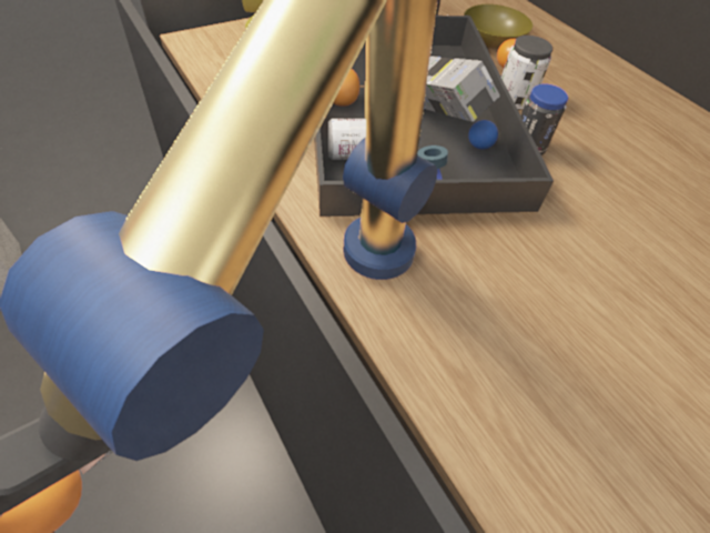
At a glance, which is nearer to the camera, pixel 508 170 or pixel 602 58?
pixel 508 170

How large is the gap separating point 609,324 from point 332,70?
2.092 ft

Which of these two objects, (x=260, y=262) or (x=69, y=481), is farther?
(x=260, y=262)

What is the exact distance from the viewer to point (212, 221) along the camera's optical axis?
0.251 metres

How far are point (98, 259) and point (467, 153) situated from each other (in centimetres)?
85.3

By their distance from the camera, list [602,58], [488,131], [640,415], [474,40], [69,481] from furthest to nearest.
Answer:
[602,58], [474,40], [488,131], [640,415], [69,481]

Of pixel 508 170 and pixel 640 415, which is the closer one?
pixel 640 415

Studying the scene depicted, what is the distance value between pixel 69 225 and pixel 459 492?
52.1 centimetres

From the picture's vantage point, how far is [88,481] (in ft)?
4.465

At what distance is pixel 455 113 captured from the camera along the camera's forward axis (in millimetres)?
920

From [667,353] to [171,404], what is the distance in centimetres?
73.7

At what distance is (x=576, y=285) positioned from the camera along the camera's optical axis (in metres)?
0.791

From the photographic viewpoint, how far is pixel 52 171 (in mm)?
2115

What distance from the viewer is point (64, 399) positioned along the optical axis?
0.260m

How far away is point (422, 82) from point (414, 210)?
0.199m

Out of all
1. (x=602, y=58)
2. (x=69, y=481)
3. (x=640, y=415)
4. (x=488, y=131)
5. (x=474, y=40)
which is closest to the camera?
(x=69, y=481)

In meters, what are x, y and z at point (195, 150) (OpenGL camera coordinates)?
(-0.084, 0.061, -0.259)

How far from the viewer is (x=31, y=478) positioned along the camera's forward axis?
311 millimetres

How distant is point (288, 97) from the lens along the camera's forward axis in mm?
278

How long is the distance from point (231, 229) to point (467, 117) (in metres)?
0.729

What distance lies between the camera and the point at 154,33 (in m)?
1.258

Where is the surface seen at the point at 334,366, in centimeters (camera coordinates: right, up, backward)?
(-2.4, -11.9, -57.9)

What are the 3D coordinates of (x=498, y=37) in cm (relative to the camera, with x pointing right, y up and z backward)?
(35.0, 55.9, -119.1)
